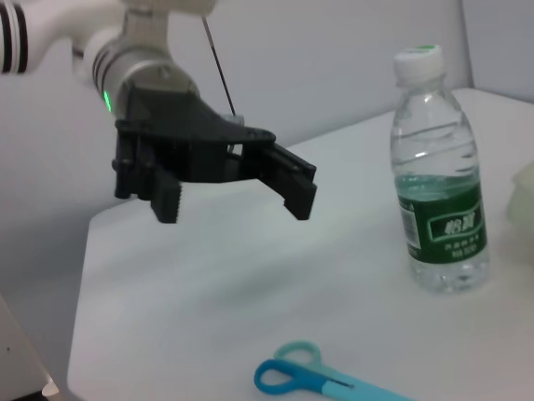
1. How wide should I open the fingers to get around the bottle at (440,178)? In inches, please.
2.2
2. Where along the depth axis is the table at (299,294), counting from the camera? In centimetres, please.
47.8
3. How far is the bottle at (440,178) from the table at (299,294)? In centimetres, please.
16.1
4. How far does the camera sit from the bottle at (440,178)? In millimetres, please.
383
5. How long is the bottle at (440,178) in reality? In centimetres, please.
17.5
